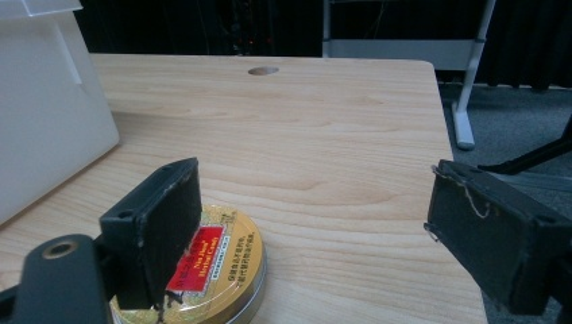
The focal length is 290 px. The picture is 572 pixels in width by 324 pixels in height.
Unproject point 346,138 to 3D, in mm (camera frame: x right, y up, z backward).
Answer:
(55, 21, -267)

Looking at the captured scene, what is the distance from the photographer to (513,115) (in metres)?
1.539

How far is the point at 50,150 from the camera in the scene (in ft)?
0.705

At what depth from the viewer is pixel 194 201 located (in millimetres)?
95

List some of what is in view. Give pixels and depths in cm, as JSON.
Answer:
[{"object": "box wall", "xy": [47, 115], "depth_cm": 20.9}, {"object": "tin", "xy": [209, 269], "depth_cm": 12.9}]

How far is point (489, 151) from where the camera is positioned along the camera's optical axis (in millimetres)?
1269

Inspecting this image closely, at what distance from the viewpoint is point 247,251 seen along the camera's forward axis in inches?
5.37

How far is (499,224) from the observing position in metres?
0.070

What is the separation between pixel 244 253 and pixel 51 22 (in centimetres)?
21.1

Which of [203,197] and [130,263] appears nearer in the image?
[130,263]

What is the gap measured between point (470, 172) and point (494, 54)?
2.025m

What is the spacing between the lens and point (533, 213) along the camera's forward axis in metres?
0.065

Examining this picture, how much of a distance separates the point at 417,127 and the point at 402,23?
1600 millimetres

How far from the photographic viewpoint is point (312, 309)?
13.5cm

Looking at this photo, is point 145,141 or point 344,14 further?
point 344,14

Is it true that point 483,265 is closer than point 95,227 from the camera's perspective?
Yes

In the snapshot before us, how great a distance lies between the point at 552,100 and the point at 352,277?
2.152 meters

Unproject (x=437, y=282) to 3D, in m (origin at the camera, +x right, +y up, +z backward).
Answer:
(0.074, -0.059, -0.142)
